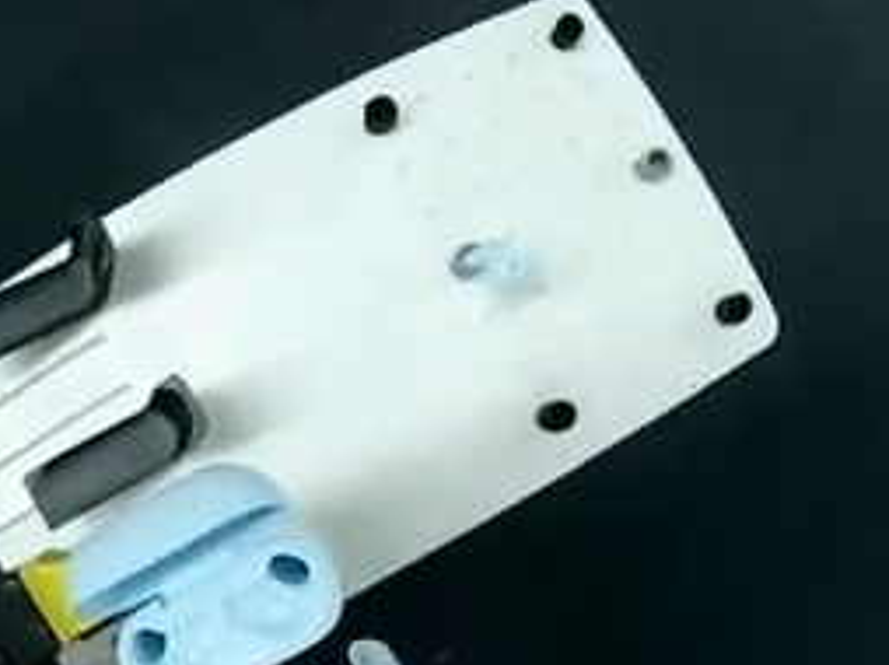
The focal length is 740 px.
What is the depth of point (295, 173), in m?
0.24
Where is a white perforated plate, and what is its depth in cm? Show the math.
Pixel: (285, 281)
Edge pixels: (229, 149), (448, 540)
Size in the image = √((448 - 229)² + (540 - 149)²) = 448 px
True size ≈ 15.7 cm
Distance from the camera = focal length · true size / size in the image = 740 · 15.7 / 448 = 25.9 cm
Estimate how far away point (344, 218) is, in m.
0.25
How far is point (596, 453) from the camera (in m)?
0.25
